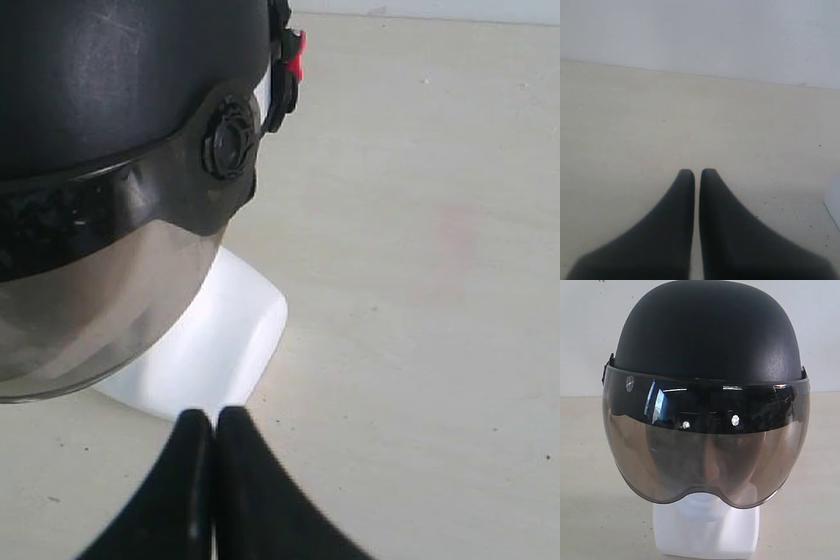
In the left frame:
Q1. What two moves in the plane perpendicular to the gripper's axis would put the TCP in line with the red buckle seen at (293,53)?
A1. Right: 1.8 inches, then up: 2.6 inches

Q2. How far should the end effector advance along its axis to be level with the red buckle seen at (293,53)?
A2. 10.0 inches

